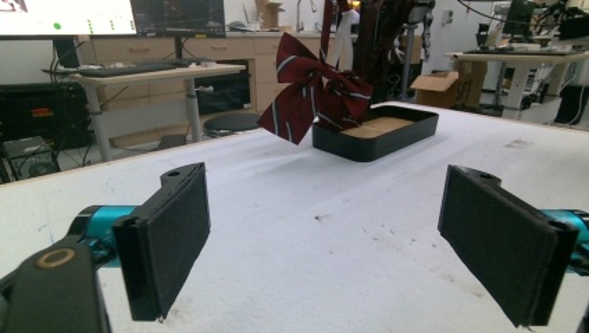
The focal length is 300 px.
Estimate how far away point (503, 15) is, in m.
2.738
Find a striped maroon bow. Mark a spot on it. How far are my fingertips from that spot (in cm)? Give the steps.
Where the fingertips would meet: at (320, 186), depth ~ 11.4 cm
Striped maroon bow: at (334, 100), depth ~ 36.3 cm
Ahead = object depth - fingertip depth = 36.3 - 11.4 = 24.9 cm
Right of the fingertips ~ 3.8 cm
Down from the fingertips ~ -8.7 cm
Total distance = sqrt(ahead**2 + right**2 + down**2) = sqrt(24.9**2 + 3.8**2 + (-8.7)**2) = 26.6 cm
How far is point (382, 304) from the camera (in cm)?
16.7
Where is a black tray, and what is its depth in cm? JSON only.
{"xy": [360, 149], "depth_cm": 35.6}
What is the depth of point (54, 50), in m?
1.408
